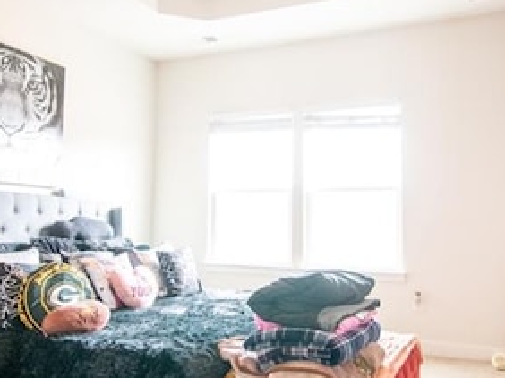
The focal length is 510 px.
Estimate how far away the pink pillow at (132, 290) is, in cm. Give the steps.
Endpoints: (109, 286), (158, 286)
True size ≈ 29.3 cm
Apparent size = 158 - 109 = 49 px
Depth = focal length * true size / apparent size = 510 * 29.3 / 49 = 305.0 cm
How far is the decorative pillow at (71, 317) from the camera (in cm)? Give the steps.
Endpoints: (42, 320), (110, 314)
True size ≈ 30.7 cm
Apparent size = sqrt((110 - 42)^2 + (320 - 314)^2) = 68 px
Depth = focal length * true size / apparent size = 510 * 30.7 / 68 = 230.2 cm
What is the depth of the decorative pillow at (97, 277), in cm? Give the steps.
Endpoints: (109, 253), (109, 307)
True size ≈ 31.5 cm
Apparent size = 307 - 253 = 54 px
Depth = focal length * true size / apparent size = 510 * 31.5 / 54 = 297.5 cm
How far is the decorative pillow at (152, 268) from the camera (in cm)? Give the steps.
Endpoints: (139, 246), (162, 297)
True size ≈ 38.3 cm
Apparent size = sqrt((162 - 139)^2 + (297 - 246)^2) = 56 px
Depth = focal length * true size / apparent size = 510 * 38.3 / 56 = 348.8 cm
